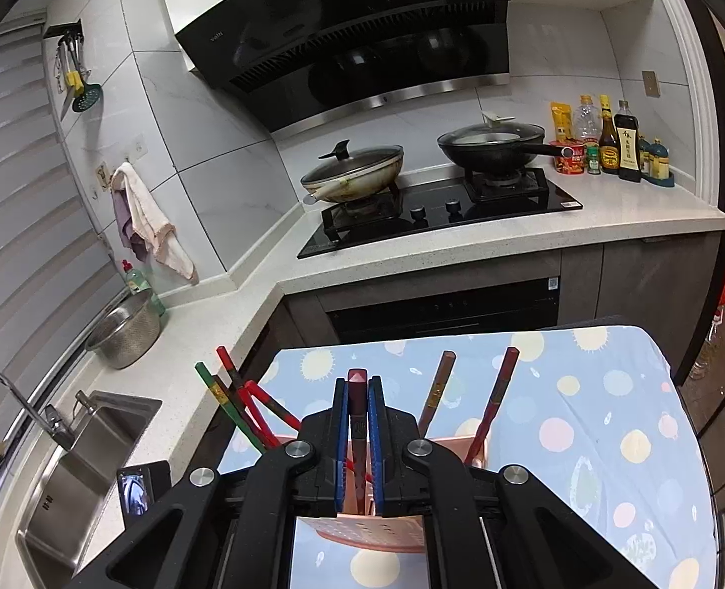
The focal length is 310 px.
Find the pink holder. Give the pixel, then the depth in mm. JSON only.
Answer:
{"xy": [373, 531], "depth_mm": 196}

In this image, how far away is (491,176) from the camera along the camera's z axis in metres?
0.801

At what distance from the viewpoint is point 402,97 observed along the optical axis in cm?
89.7

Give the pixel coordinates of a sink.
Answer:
(78, 481)

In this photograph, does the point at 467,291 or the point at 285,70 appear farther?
the point at 285,70

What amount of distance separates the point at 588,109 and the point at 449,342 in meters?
1.041

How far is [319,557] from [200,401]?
0.322 metres

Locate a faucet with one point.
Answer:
(60,433)

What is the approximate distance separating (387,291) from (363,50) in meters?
0.751

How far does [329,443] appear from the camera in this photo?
0.265ft

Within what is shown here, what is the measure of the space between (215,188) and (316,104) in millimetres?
472

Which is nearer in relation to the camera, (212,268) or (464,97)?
(212,268)

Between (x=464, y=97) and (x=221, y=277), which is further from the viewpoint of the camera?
(x=464, y=97)

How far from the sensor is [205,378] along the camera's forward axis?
21.9 cm

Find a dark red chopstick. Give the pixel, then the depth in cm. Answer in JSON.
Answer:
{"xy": [358, 406], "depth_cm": 11.2}

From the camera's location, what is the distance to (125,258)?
2.568 ft

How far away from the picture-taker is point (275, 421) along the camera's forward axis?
447 mm

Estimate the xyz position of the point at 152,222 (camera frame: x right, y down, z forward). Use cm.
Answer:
(-54.8, -19.6, 66.2)

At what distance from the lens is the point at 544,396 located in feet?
1.117

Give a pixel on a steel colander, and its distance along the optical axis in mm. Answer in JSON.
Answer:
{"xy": [128, 334], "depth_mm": 623}

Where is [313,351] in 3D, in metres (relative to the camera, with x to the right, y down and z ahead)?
(-0.086, 0.101, 0.538)

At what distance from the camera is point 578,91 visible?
75.8cm

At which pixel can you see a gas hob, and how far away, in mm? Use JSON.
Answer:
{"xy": [438, 211], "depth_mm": 787}
